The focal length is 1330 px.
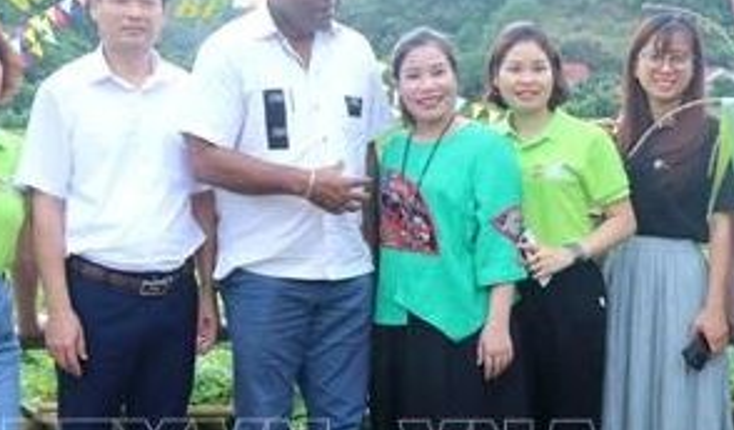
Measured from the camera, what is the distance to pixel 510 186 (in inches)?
100

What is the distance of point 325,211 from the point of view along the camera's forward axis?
8.24 ft

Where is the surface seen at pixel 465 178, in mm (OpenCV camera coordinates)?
(186, -69, 2530)

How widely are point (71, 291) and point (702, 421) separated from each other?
1.30 m

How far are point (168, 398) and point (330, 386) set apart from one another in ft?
1.03

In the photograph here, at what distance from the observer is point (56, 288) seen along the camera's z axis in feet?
8.05

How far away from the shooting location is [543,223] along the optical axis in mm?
2687

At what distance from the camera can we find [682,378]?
2761 millimetres

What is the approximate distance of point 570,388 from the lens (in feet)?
8.94

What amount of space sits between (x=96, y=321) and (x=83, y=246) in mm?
141

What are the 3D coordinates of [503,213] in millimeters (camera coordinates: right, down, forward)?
(256, -3, 2535)

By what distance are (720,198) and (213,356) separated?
154 cm

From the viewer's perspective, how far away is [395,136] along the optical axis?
8.61ft

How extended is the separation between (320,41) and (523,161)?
488 mm

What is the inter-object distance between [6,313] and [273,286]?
499 millimetres

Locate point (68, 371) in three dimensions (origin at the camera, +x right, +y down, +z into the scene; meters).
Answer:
(-0.56, 0.29, 2.50)

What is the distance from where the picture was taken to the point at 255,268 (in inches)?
99.5

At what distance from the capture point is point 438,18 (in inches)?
570
